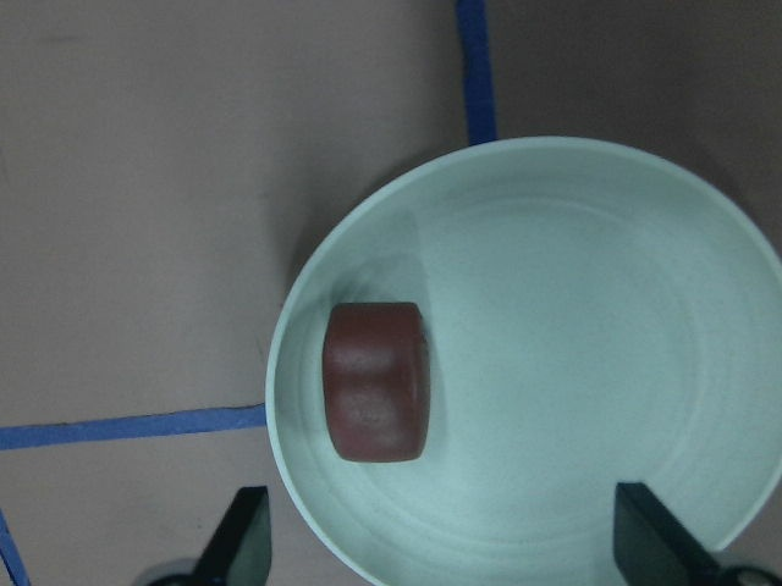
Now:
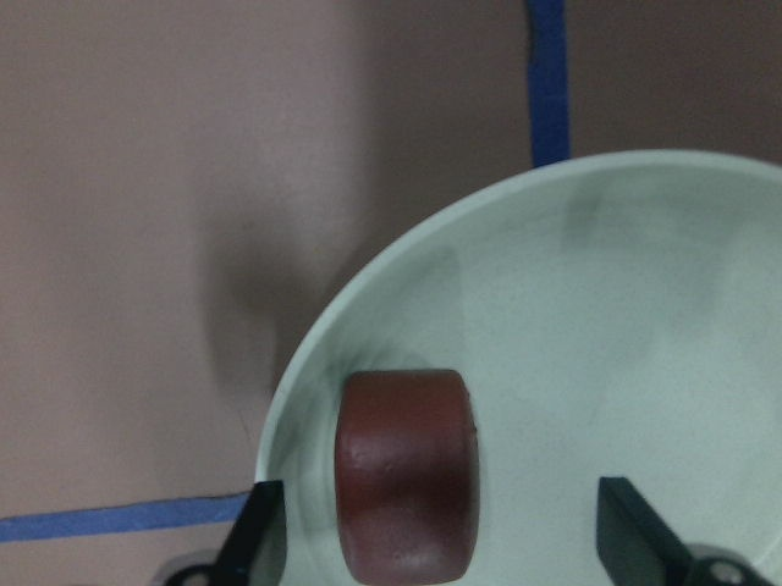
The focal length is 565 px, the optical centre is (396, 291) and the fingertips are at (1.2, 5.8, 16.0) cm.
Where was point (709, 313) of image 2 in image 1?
[610, 265]
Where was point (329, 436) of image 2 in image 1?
[320, 353]
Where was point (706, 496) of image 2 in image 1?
[620, 414]
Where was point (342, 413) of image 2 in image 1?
[327, 332]
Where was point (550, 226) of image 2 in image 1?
[482, 195]
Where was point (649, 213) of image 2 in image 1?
[556, 186]
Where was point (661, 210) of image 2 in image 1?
[565, 184]
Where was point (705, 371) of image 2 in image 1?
[611, 311]
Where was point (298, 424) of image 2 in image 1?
[298, 342]
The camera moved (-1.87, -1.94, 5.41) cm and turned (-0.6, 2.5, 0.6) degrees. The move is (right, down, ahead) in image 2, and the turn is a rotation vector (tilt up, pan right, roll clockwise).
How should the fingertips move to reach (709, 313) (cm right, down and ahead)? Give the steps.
Same point in image 1: (610, 265)
Lens distortion: small
Corrected for the turn = (610, 265) rotated by (0.6, -2.5, -0.6) degrees = (582, 257)
Parallax in x = 582 - 709 = -127 px
Pixels from centre = 582 - 396 = 186 px
Depth = (focal length · move right - pixels from centre · move ahead) / parallax = (565 · (-1.87) - 186 · 5.41) / (-127) = (-1056.55 - 1006.26) / (-127) = -2062.81 / (-127) = 16.2 cm
Right of the camera = (x - centre x) · depth / focal length = (709 - 396) · 16.2 / 565 = 9.0 cm
Down from the camera = (y - centre y) · depth / focal length = (313 - 291) · 16.2 / 565 = 0.6 cm
Offset = (right, down, depth) - fingertips = (9.0, 0.6, 16.2) - (1.2, 5.8, 16.0) = (7.8, -5.2, 0.2) cm
Between the fingers? no
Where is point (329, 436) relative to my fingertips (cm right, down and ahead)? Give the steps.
Same point in image 1: (320, 353)
Lens distortion: small
Corrected for the turn = (320, 353) rotated by (0.6, -2.5, -0.6) degrees = (295, 348)
Parallax in y = 348 - 436 = -88 px
Pixels from centre = 348 - 291 = 57 px
Depth = (focal length · move down - pixels from centre · move ahead) / parallax = (565 · (-1.94) - 57 · 5.41) / (-88) = (-1096.1 - 308.37) / (-88) = -1404.47 / (-88) = 16.0 cm
Right of the camera = (x - centre x) · depth / focal length = (329 - 396) · 16.0 / 565 = -1.9 cm
Down from the camera = (y - centre y) · depth / focal length = (436 - 291) · 16.0 / 565 = 4.1 cm
Offset = (right, down, depth) - fingertips = (-1.9, 4.1, 16.0) - (1.2, 5.8, 16.0) = (-3.1, -1.7, 0.0) cm
Between the fingers? maybe
